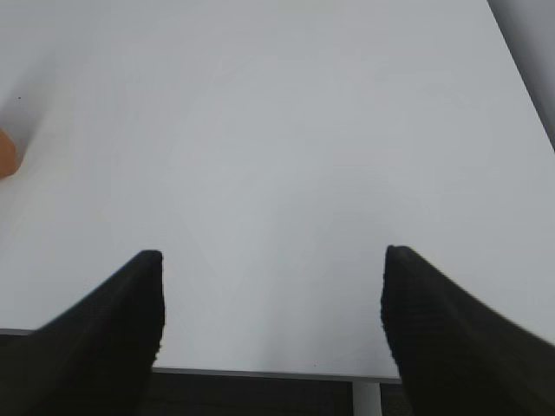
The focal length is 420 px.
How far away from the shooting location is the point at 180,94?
20.25 inches

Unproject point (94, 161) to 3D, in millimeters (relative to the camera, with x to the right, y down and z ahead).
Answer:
(-196, -32, 454)

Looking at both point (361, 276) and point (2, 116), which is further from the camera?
point (2, 116)

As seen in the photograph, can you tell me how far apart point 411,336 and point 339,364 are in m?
0.252

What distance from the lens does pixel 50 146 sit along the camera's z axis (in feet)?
1.539

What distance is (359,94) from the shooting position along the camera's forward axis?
506 mm

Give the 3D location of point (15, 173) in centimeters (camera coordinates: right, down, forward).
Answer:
(-27.5, -1.9, 44.6)

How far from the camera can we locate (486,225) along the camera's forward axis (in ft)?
1.312

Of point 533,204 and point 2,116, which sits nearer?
point 533,204

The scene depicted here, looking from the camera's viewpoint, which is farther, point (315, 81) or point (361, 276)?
point (315, 81)

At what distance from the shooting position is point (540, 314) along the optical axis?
352 mm

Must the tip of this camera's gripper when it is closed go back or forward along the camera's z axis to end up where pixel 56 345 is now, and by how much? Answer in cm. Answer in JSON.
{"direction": "back", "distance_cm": 4.7}

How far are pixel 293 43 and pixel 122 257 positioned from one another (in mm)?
351

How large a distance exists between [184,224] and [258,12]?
14.03 inches

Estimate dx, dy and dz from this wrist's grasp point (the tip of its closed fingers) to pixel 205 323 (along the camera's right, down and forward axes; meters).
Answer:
(-0.060, 0.083, 0.230)

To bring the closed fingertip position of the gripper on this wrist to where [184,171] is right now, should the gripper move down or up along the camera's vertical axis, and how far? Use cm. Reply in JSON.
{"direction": "up", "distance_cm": 4.7}

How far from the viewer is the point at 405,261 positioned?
0.351 ft

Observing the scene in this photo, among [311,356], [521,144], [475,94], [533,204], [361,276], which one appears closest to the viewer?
[311,356]

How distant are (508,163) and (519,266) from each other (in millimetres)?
118

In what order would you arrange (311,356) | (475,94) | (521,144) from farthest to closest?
(475,94), (521,144), (311,356)

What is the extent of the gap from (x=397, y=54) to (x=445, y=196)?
0.731ft

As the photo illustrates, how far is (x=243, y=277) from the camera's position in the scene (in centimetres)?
37.4

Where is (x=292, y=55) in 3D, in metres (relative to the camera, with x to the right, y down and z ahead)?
(0.017, -0.176, 0.551)

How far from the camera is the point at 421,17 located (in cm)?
59.5

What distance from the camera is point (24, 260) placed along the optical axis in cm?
38.9

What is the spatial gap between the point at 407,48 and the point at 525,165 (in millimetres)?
215

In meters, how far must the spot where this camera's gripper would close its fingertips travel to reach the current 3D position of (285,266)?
0.261
